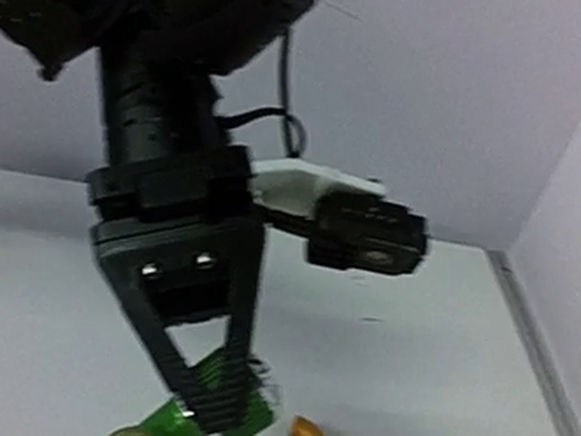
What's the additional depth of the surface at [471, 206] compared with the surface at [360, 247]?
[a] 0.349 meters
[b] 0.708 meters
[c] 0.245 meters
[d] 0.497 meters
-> d
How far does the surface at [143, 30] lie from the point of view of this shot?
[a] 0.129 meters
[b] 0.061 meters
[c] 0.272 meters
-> c
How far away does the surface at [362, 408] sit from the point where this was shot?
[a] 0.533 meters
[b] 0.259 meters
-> a
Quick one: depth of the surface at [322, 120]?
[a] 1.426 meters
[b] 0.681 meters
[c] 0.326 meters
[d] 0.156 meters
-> b
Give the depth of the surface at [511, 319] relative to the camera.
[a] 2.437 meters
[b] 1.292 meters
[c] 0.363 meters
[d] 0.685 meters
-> d
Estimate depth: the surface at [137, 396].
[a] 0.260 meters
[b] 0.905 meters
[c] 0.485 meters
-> c
